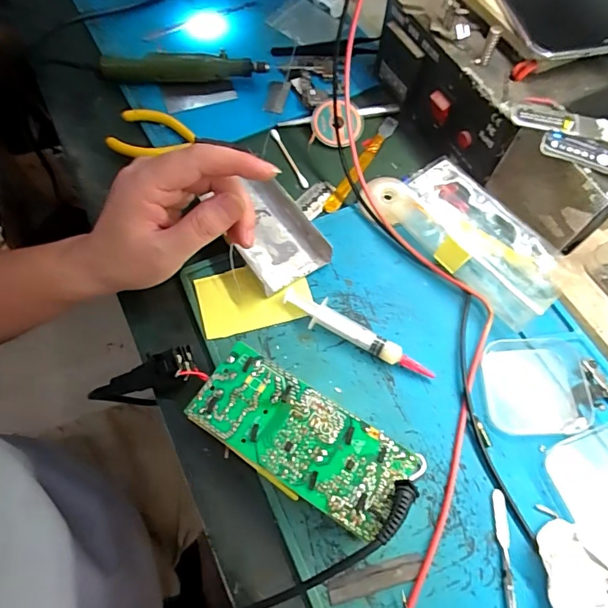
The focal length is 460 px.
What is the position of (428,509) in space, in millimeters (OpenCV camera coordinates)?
(76, 126, 278)

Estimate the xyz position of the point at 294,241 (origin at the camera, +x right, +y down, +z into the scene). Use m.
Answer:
(-0.007, -0.049, 0.360)

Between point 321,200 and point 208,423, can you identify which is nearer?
point 208,423

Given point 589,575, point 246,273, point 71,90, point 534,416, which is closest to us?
point 589,575

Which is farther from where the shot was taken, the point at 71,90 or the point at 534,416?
the point at 71,90

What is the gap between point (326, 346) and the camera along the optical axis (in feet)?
1.061

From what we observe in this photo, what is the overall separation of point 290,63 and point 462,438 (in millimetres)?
381

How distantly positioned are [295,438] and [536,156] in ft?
0.817

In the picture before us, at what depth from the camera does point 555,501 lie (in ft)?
0.919

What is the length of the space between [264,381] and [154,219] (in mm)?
121

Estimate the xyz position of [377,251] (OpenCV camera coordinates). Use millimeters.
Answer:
(58, -41, 360)

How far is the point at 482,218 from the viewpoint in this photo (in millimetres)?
334

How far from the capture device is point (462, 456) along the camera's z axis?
0.292m

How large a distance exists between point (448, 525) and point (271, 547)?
0.106 m

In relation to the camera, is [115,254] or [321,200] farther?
[321,200]

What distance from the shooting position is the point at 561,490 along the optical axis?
0.283 m

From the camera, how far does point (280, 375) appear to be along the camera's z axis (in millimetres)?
290

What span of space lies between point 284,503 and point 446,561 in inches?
3.93

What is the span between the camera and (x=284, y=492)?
28.0cm

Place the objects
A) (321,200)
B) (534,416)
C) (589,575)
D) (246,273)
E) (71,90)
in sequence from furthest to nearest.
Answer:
(71,90) > (321,200) > (246,273) > (534,416) > (589,575)

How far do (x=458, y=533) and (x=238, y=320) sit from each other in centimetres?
19.6

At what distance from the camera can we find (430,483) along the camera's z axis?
0.935 feet

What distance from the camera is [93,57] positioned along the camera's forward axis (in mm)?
435
